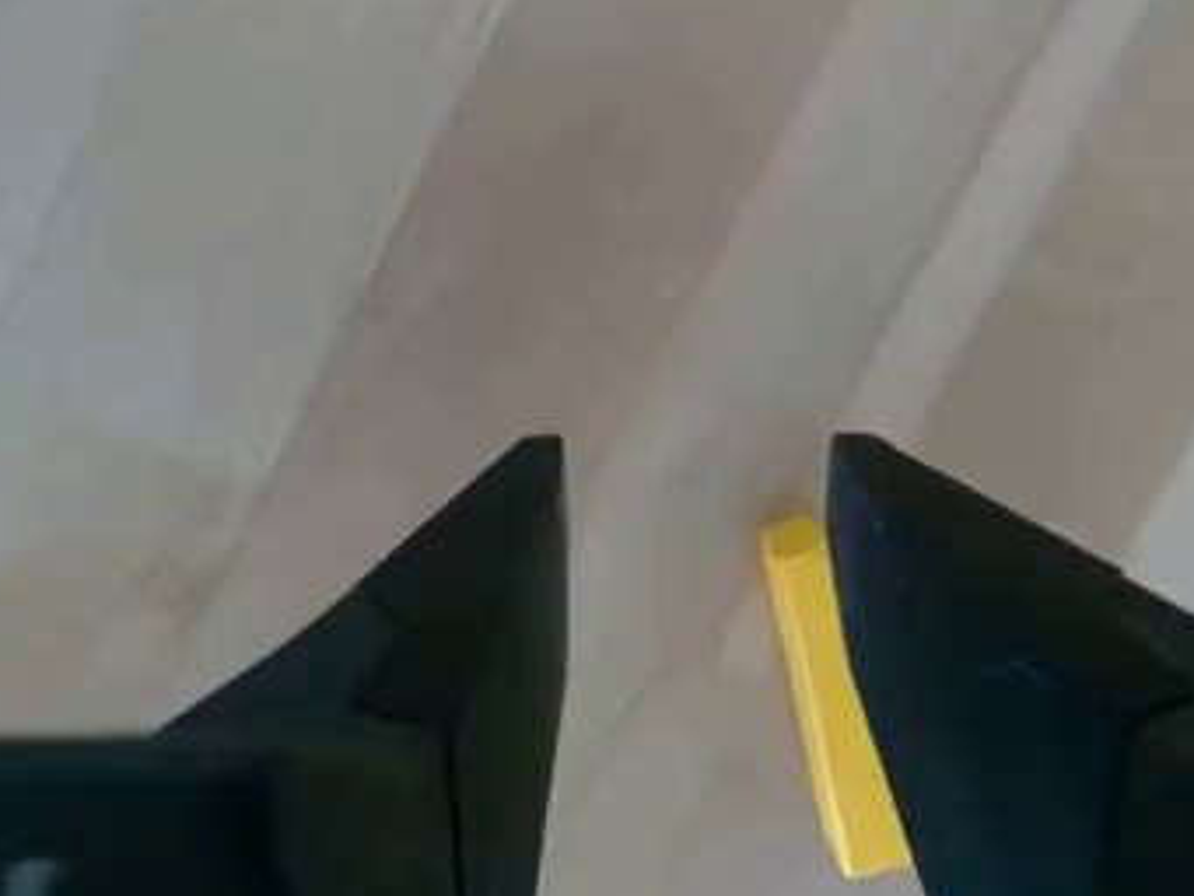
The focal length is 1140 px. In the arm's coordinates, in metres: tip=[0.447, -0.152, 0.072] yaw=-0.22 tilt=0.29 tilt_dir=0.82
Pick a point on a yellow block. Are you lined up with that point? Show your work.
Yellow block: pixel (863, 834)
Where the gripper would land: (590, 373)
Offset right in the image ≈ 0.043 m
Offset up in the image ≈ -0.075 m
Image right, in the arm's axes = (cos(yaw), sin(yaw)) = (cos(-0.22), sin(-0.22)) = (0.976, -0.218)
Image up, in the arm's axes = (-sin(yaw), cos(yaw)) = (0.218, 0.976)
Move = offset right × image right + offset up × image up = 0.043 × (0.976, -0.218) + (-0.075) × (0.218, 0.976) = (0.026, -0.083) m
Target = tip + move = (0.447, -0.152) + (0.026, -0.083) = (0.473, -0.235) m
Length of the move = √(0.026² + (-0.083)²) = 0.087 m
Lined up (within 0.02 m)? 0.087 ≥ 0.02, so no
